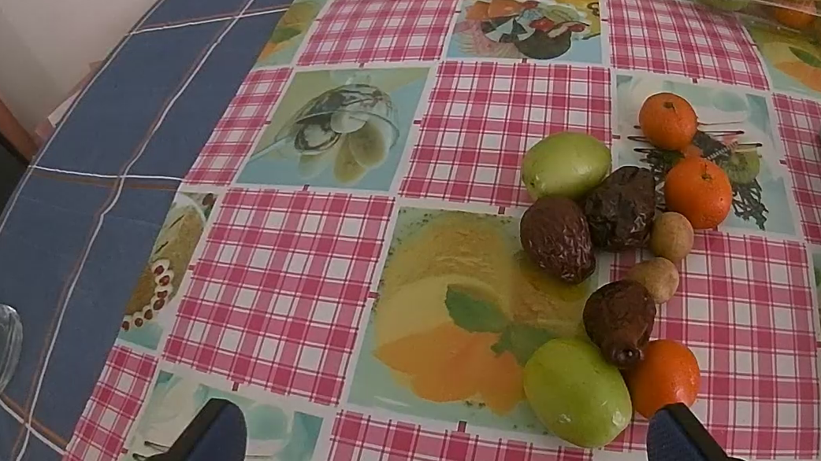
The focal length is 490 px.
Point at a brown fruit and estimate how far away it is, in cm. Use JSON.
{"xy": [554, 227], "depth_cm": 22.4}
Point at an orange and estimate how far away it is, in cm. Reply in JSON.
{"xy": [668, 376], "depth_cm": 18.3}
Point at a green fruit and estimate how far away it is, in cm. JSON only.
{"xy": [581, 397], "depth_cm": 18.3}
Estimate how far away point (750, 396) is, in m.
0.20
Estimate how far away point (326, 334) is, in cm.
24.6
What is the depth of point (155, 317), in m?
0.27
